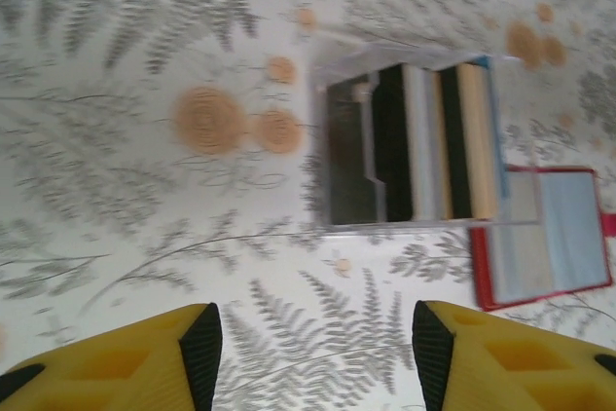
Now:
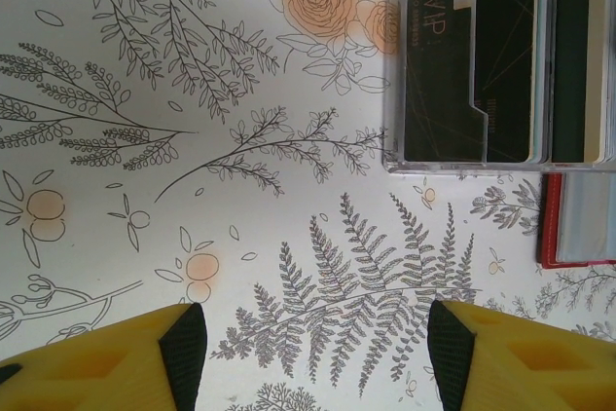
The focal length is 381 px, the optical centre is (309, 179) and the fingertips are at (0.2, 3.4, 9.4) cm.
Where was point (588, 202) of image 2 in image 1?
[520, 240]
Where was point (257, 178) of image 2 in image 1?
[170, 281]
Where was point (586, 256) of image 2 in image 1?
[529, 293]
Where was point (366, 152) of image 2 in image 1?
[271, 240]
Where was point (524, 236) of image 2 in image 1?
[457, 284]
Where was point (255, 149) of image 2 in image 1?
[165, 257]
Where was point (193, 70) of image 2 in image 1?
[101, 206]
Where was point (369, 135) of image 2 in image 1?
[271, 225]
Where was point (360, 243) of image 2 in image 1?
[276, 321]
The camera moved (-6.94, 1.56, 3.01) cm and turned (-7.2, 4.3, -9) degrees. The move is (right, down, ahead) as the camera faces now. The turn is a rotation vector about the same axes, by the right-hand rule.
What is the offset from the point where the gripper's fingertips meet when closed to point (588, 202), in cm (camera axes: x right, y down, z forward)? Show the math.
Same point in image 1: (520, 240)
Lens distortion: small
Without the rotation = (520, 240) rotated by (7.2, -4.3, 9) degrees = (473, 219)
Parallax in x = 473 - 588 = -115 px
Pixels from centre = 473 - 309 = 164 px
Depth = (focal length × move right - pixels from centre × move ahead) / parallax = (381 × (-6.94) - 164 × 3.01) / (-115) = (-2644.14 - 493.64) / (-115) = -3137.78 / (-115) = 27.3 cm
Right of the camera ≈ 20.3 cm
Down from the camera ≈ 1.6 cm
Offset = (right, down, depth) - fingertips = (20.3, 1.6, 27.3) - (0.2, 3.4, 9.4) = (20.1, -1.8, 17.9) cm
Would closing now pinch that exact spot? no
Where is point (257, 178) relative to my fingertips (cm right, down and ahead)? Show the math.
Same point in image 1: (170, 281)
Lens distortion: small
Without the rotation = (170, 281) rotated by (7.2, -4.3, 9) degrees = (129, 208)
Parallax in x = 129 - 257 = -128 px
Pixels from centre = 129 - 309 = -180 px
Depth = (focal length × move right - pixels from centre × move ahead) / parallax = (381 × (-6.94) - (-180) × 3.01) / (-128) = (-2644.14 - (-541.8)) / (-128) = -2102.34 / (-128) = 16.4 cm
Right of the camera = (x - centre x) × depth / focal length = (257 - 309) × 16.4 / 381 = -2.2 cm
Down from the camera = (y - centre y) × depth / focal length = (178 - 179) × 16.4 / 381 = 0.0 cm
Offset = (right, down, depth) - fingertips = (-2.2, 0.0, 16.4) - (0.2, 3.4, 9.4) = (-2.4, -3.4, 7.0) cm
Would closing now pinch that exact spot? no
